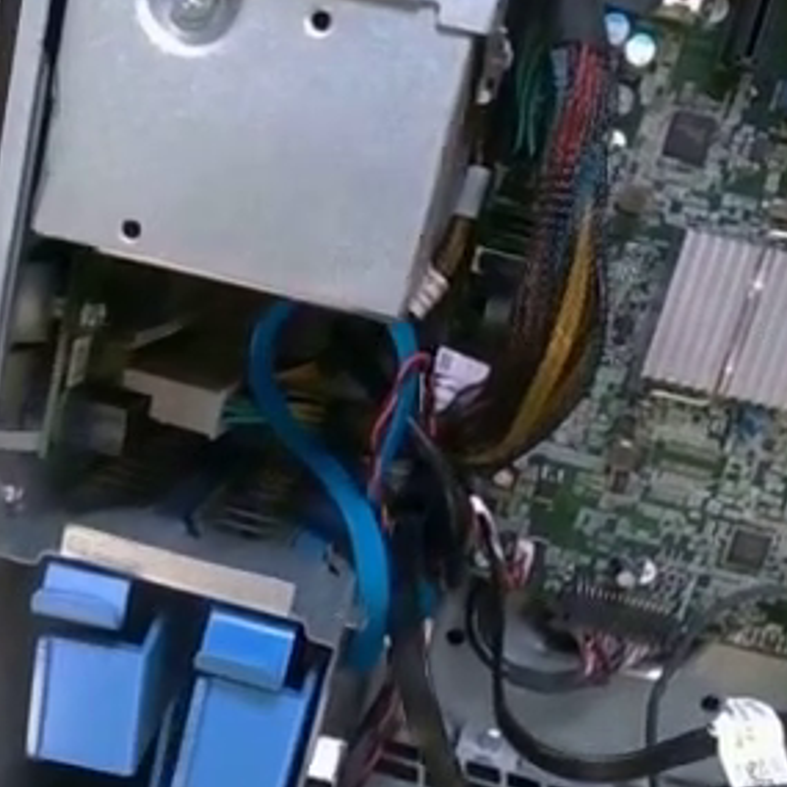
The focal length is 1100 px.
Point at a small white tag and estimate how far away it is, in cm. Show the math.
Pixel: (746, 727)
Opposite edges: (718, 750), (783, 736)
Size in the image = sqrt((783 - 718)^2 + (750 - 736)^2) = 66 px
Actual size: about 1.5 cm
Distance from the camera = focal length * actual size / size in the image = 1100 * 1.5 / 66 = 25.0 cm
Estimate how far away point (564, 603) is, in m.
0.323
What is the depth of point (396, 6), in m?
0.160
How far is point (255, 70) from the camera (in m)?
0.166
